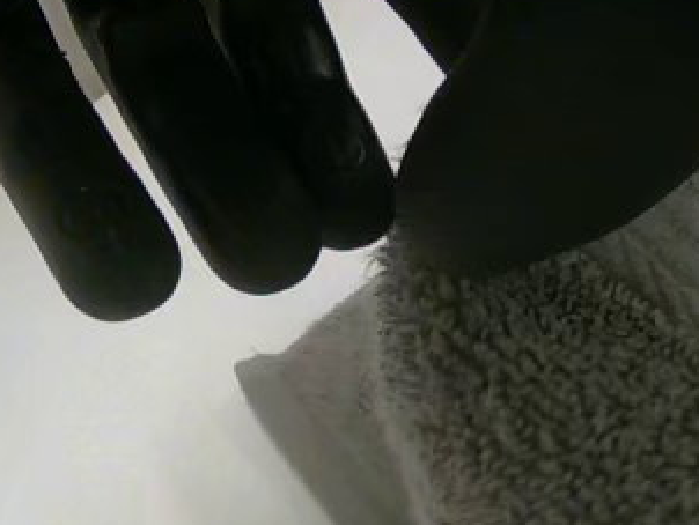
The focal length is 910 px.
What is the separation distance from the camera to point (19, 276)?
20.59 inches

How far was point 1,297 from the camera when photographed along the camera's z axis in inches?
20.26

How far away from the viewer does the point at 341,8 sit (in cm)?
58.3

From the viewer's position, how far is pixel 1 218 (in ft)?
1.984
